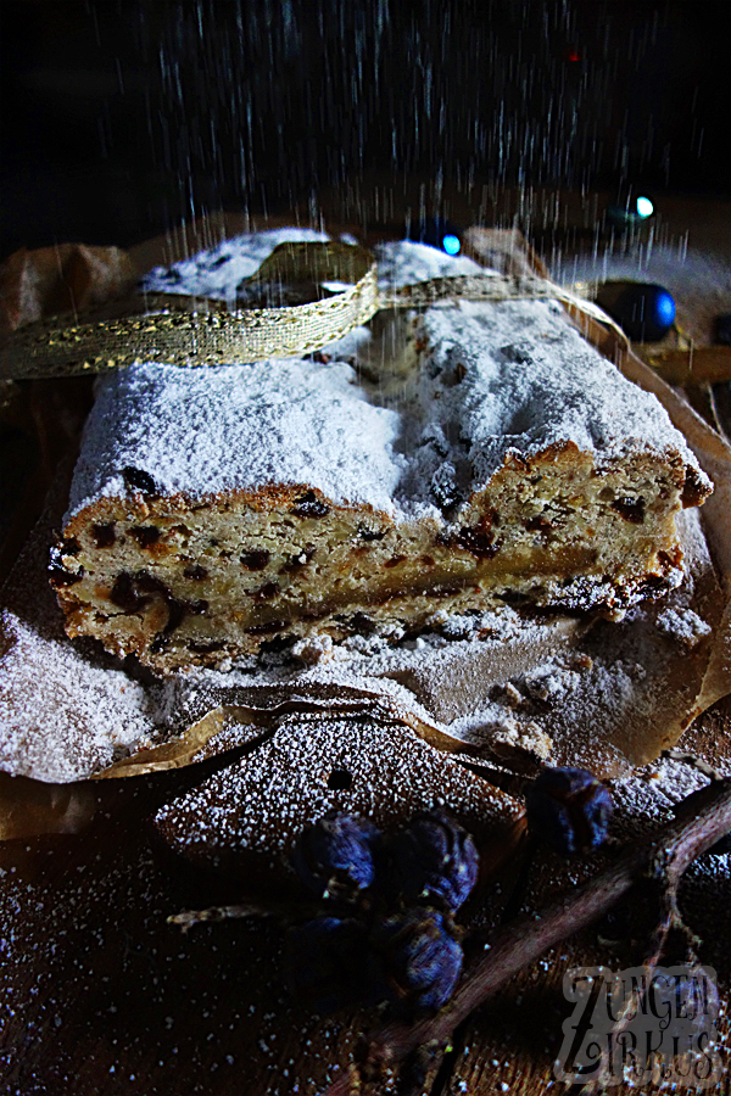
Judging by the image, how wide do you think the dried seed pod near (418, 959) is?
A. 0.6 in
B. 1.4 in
A.
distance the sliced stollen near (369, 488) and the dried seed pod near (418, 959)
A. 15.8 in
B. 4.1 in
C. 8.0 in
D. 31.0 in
B.
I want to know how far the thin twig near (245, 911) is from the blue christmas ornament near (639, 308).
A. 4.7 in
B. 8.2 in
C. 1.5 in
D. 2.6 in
B.
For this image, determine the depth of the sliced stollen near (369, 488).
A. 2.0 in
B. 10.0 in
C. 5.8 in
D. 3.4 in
B.
